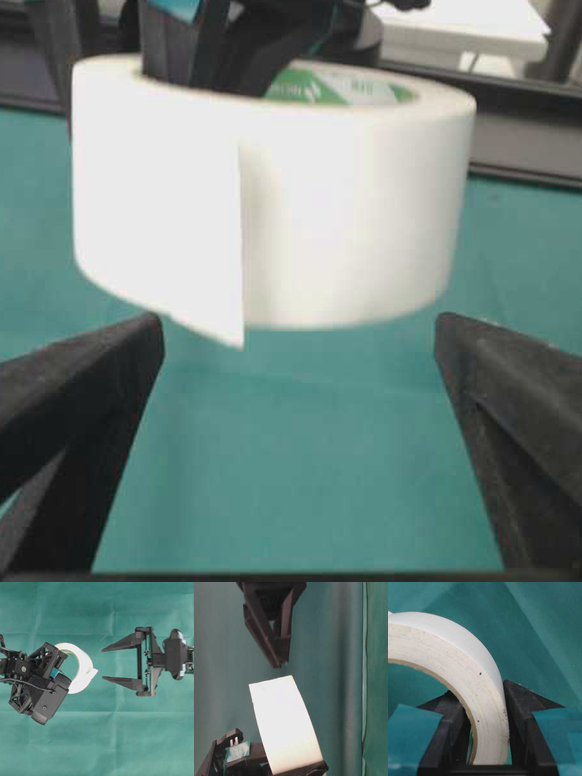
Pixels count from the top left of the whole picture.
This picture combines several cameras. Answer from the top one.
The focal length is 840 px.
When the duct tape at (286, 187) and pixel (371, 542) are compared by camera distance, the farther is pixel (371, 542).
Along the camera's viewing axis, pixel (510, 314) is 531 millimeters out.
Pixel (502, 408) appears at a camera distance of 117 millimeters.
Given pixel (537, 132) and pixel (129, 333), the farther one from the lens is pixel (537, 132).
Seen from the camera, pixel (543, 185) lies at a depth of 665 millimeters.
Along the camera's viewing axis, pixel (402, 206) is 185 millimeters out.
